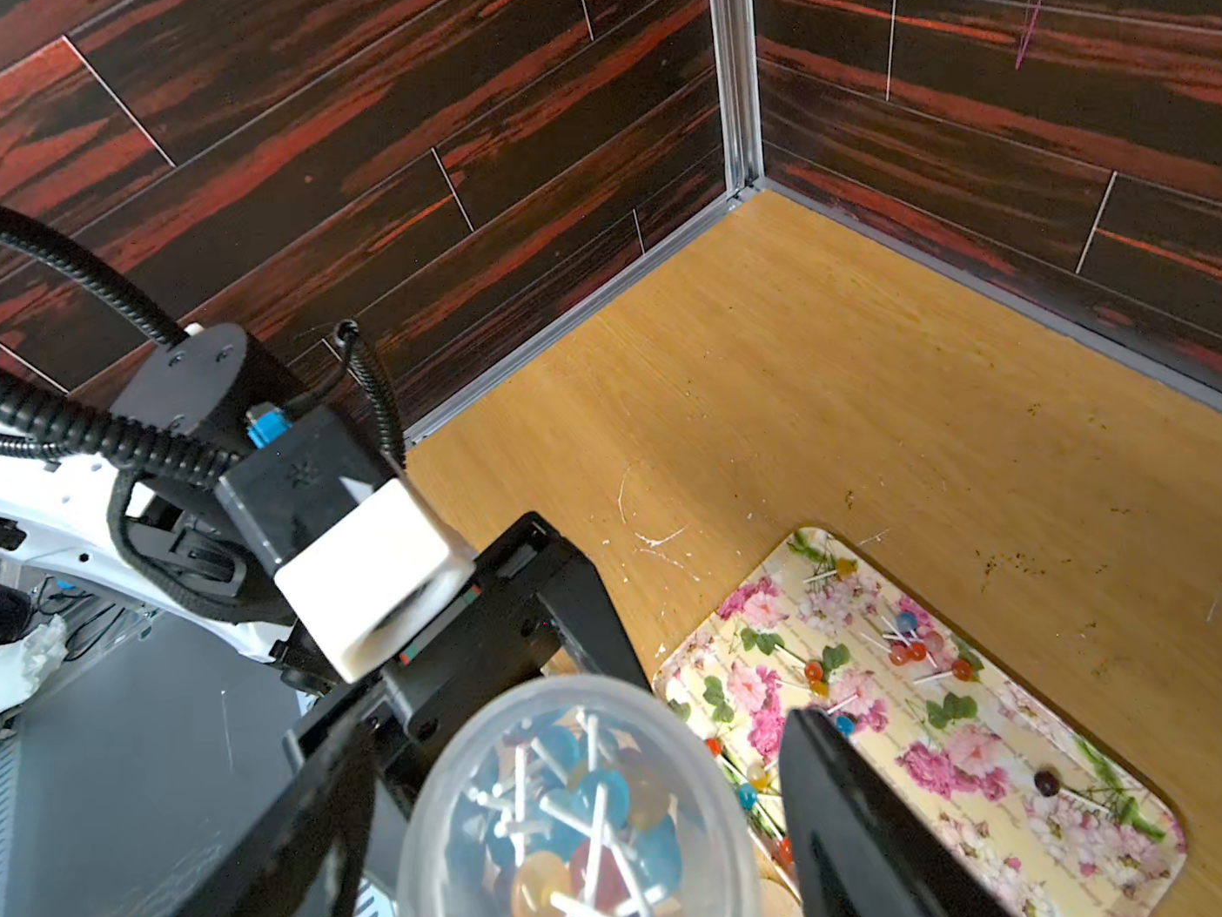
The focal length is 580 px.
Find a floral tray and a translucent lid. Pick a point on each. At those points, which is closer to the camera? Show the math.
Floral tray: pixel (808, 642), depth ≈ 49.3 cm
Translucent lid: pixel (668, 856), depth ≈ 9.4 cm
Comparison: 9.4 < 49.3
Answer: translucent lid
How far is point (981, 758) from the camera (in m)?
0.415
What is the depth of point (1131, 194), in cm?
48.5
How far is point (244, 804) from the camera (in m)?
0.573
